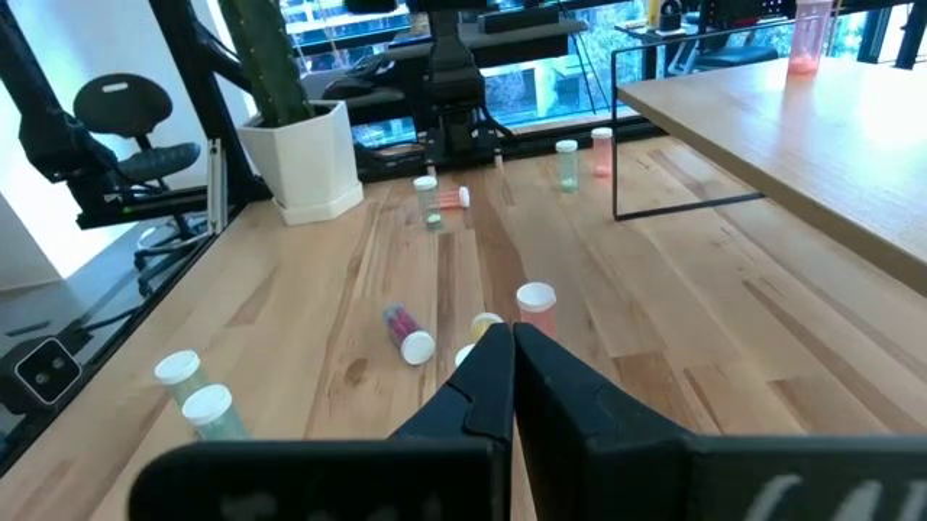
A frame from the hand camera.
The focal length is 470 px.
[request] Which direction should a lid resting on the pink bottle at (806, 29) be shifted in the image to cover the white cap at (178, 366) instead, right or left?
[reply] Left.
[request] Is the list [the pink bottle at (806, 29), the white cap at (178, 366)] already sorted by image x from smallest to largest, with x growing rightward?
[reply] No.
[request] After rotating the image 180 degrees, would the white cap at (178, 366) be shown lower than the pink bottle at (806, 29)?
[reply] No.
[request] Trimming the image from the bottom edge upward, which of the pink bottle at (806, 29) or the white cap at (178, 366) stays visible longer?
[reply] The pink bottle.
